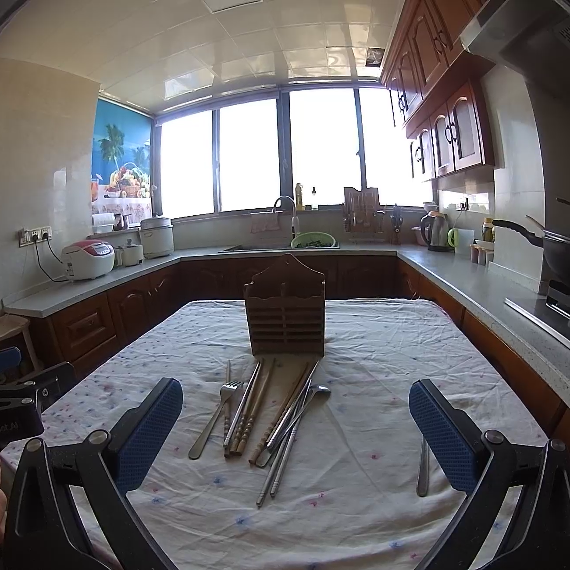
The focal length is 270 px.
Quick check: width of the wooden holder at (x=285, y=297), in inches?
5.7 inches.
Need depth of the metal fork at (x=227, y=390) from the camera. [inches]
15.4 inches.
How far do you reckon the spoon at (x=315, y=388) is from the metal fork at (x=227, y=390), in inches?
5.3 inches.
